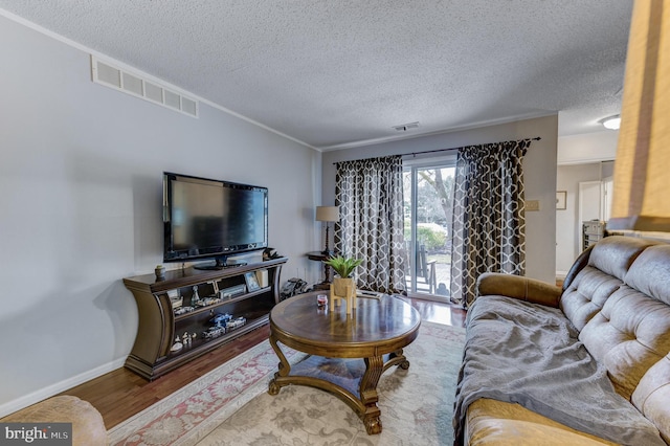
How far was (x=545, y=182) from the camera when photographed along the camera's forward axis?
129 inches

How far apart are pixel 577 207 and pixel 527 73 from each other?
13.2ft

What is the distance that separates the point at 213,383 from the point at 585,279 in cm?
273

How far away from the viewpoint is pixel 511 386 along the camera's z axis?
119 centimetres

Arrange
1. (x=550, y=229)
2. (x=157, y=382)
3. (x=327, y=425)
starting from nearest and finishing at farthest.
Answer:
(x=327, y=425)
(x=157, y=382)
(x=550, y=229)

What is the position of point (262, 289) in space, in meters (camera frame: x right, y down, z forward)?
(-0.80, 0.73, 3.10)

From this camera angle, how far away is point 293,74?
242 cm

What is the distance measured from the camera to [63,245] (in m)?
1.95

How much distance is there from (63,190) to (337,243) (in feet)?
10.9

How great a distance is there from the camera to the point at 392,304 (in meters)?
2.26

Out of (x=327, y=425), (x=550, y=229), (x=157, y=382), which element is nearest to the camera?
(x=327, y=425)

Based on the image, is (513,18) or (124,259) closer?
(513,18)

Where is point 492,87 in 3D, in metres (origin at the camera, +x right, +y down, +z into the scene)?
(1.48, -1.27, 2.64)

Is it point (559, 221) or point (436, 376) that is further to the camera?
point (559, 221)

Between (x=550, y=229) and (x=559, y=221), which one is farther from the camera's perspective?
(x=559, y=221)

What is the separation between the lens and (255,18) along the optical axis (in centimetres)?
177

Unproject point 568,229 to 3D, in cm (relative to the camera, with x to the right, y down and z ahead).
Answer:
(433, 13, 520)

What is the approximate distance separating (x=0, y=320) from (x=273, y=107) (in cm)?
268

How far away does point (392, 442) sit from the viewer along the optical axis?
1.49m

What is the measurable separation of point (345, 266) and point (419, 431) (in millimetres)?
1087

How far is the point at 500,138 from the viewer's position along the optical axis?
3.51 meters

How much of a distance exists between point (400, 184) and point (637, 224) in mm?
3942

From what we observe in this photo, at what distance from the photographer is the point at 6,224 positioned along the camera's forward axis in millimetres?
1729
